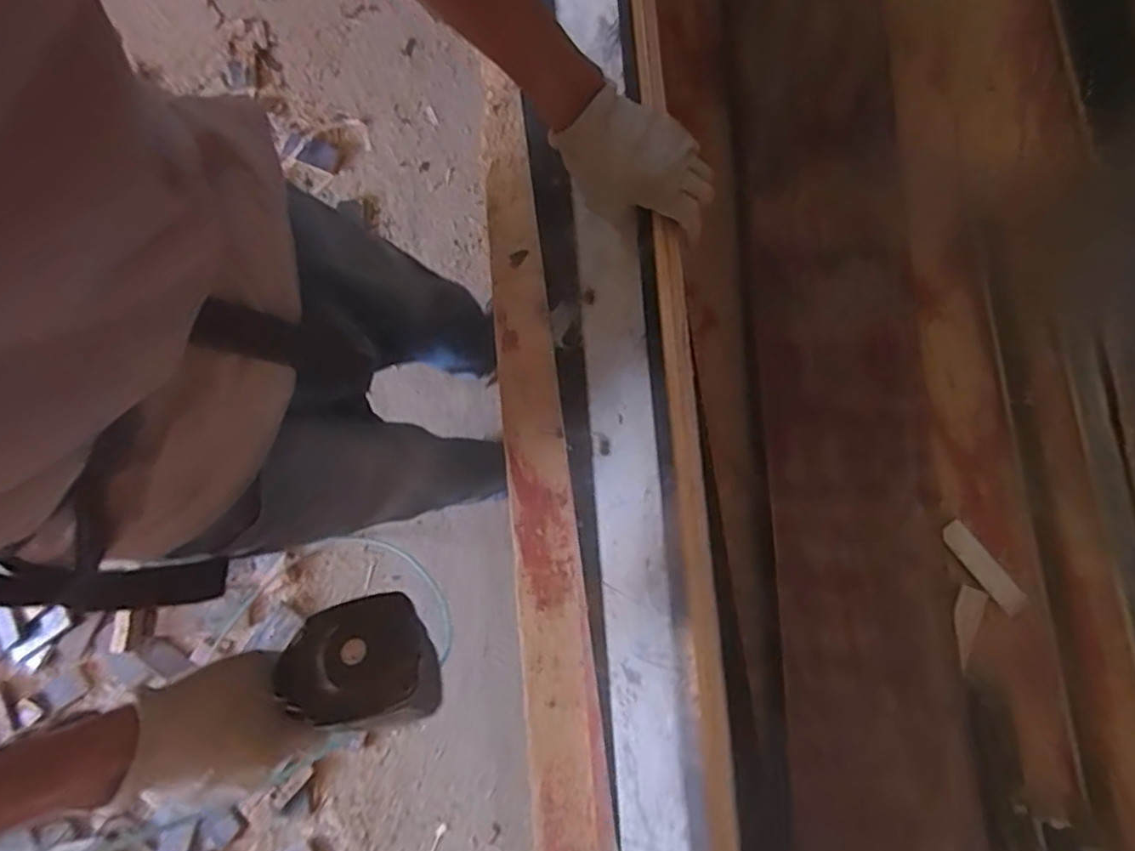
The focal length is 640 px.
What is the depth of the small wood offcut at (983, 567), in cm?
64.2
